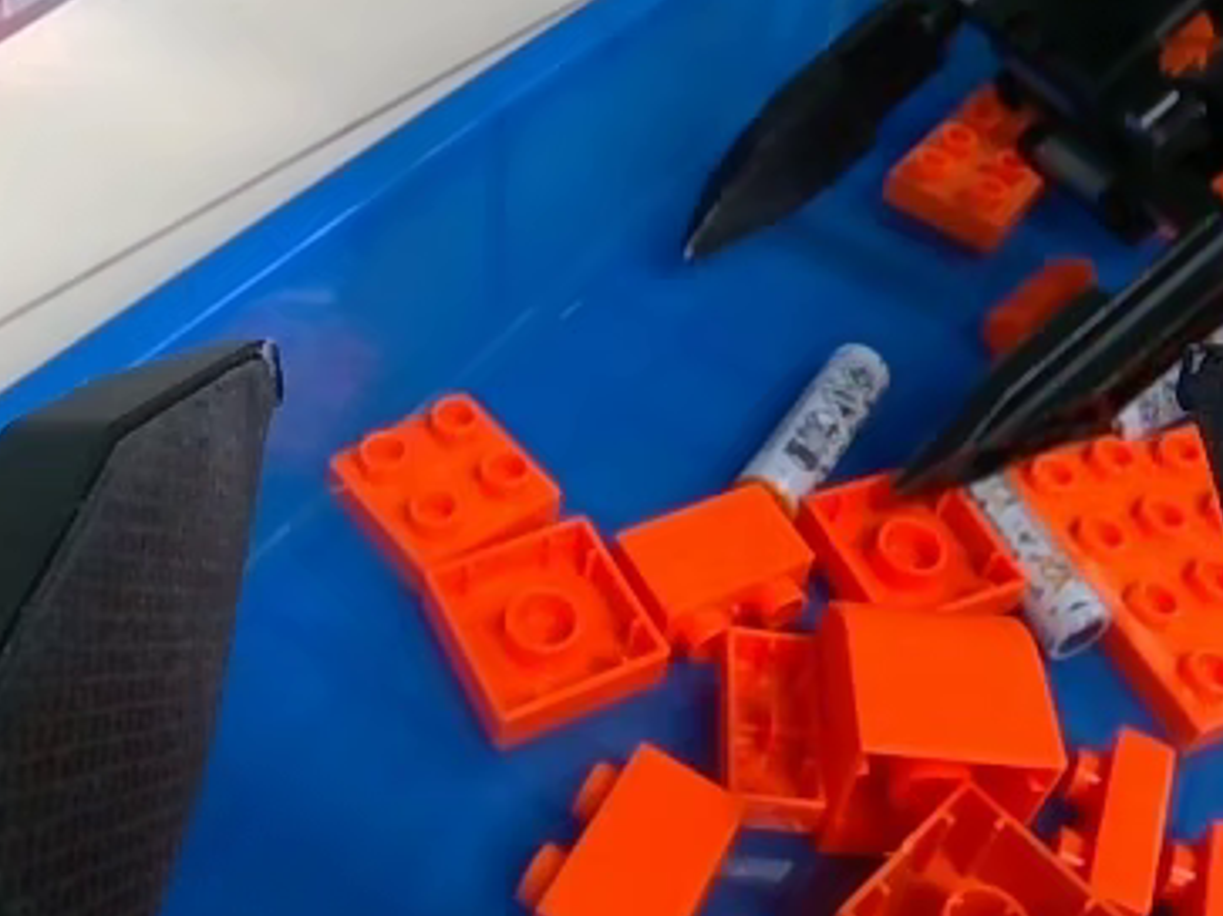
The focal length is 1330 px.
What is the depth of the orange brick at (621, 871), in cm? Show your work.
Real size ~ 1.8 cm
Opposite edges: (577, 845), (693, 913)
Size in the image = sqrt((693 - 577)**2 + (913 - 845)**2) = 134 px
Distance = focal length * real size / size in the image = 1330 * 1.8 / 134 = 17.9 cm
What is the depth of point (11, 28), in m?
0.35
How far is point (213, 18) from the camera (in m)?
0.37
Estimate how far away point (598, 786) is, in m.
0.20
